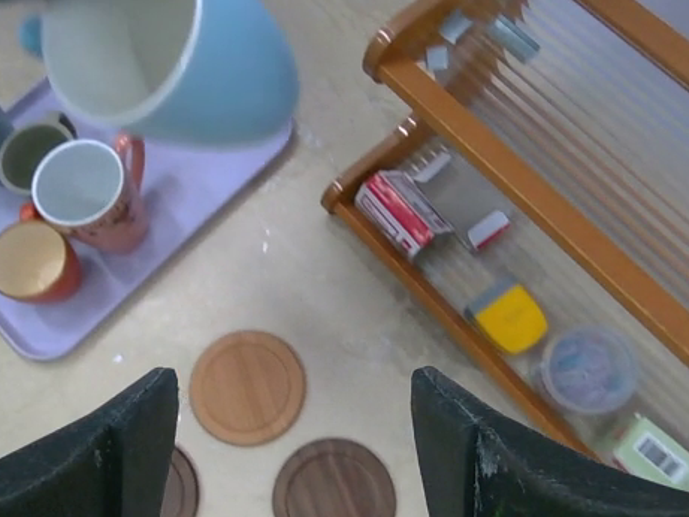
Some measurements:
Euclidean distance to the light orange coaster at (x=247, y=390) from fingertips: 31 cm.
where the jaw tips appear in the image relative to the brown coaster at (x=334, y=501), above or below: Above.
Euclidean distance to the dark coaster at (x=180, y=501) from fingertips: 33 cm.
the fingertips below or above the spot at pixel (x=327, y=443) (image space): Above.
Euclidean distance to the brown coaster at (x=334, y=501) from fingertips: 31 cm.
